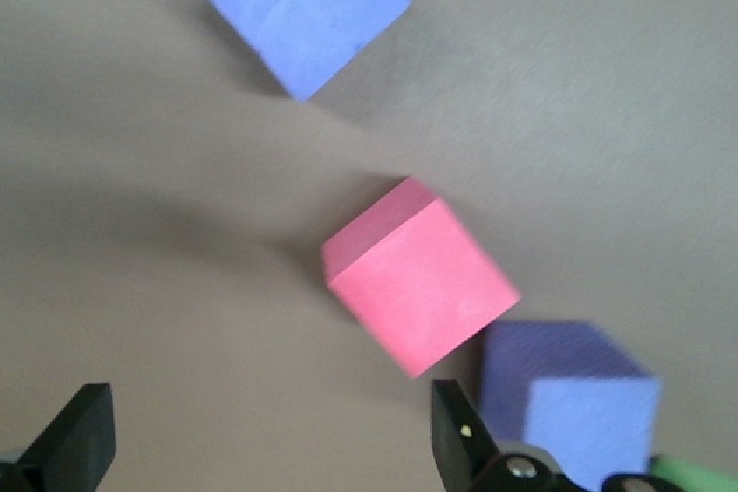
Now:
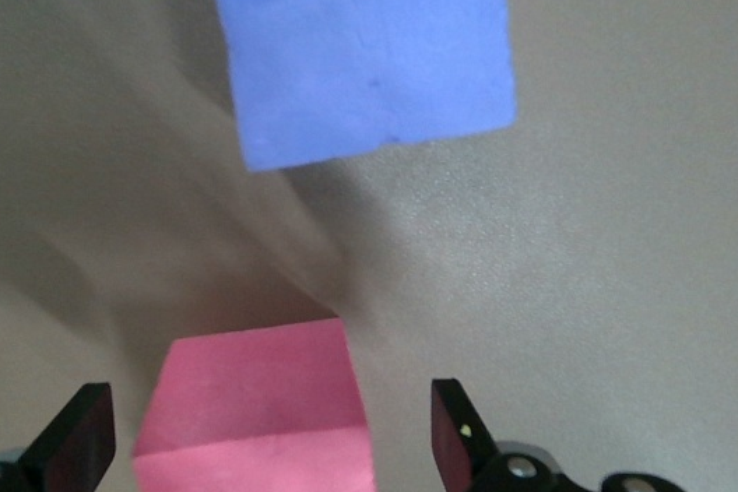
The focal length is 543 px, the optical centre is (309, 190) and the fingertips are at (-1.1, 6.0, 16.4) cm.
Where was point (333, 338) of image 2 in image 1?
[410, 185]
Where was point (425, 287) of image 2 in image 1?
[451, 128]
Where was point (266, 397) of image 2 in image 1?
[383, 224]
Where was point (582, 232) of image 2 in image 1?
[524, 38]
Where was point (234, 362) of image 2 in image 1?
[360, 228]
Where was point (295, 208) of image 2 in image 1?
[346, 127]
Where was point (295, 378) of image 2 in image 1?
[396, 210]
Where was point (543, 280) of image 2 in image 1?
[518, 82]
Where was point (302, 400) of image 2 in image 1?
[403, 213]
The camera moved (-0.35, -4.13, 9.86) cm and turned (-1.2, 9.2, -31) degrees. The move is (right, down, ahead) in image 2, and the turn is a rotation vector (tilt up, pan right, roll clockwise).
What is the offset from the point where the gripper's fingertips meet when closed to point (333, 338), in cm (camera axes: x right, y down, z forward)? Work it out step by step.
Match in image 1: (410, 185)
Lens distortion: small
Corrected for the turn = (410, 185) rotated by (1.2, -9.2, 31) degrees = (317, 203)
Parallax in y = 203 - 338 = -135 px
Pixels from centre = 203 - 190 = 13 px
Depth = (focal length × move down - pixels from centre × move ahead) / parallax = (543 × (-4.13) - 13 × 9.86) / (-135) = (-2242.59 - 128.18) / (-135) = -2370.77 / (-135) = 17.6 cm
Right of the camera = (x - centre x) × depth / focal length = (333 - 309) × 17.6 / 543 = 0.8 cm
Down from the camera = (y - centre y) × depth / focal length = (338 - 190) × 17.6 / 543 = 4.8 cm
Offset = (right, down, depth) - fingertips = (0.8, 4.8, 17.6) - (-1.1, 6.0, 16.4) = (1.9, -1.2, 1.2) cm
Between the fingers? maybe
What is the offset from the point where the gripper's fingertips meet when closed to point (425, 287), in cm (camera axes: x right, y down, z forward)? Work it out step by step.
Match in image 1: (451, 128)
Lens distortion: small
Corrected for the turn = (451, 128) rotated by (1.2, -9.2, 31) degrees = (379, 176)
Parallax in y = 176 - 287 = -111 px
Pixels from centre = 176 - 190 = -14 px
Depth = (focal length × move down - pixels from centre × move ahead) / parallax = (543 × (-4.13) - (-14) × 9.86) / (-111) = (-2242.59 - (-138.04)) / (-111) = -2104.55 / (-111) = 19.0 cm
Right of the camera = (x - centre x) × depth / focal length = (425 - 309) × 19.0 / 543 = 4.1 cm
Down from the camera = (y - centre y) × depth / focal length = (287 - 190) × 19.0 / 543 = 3.4 cm
Offset = (right, down, depth) - fingertips = (4.1, 3.4, 19.0) - (-1.1, 6.0, 16.4) = (5.2, -2.6, 2.6) cm
Between the fingers? no
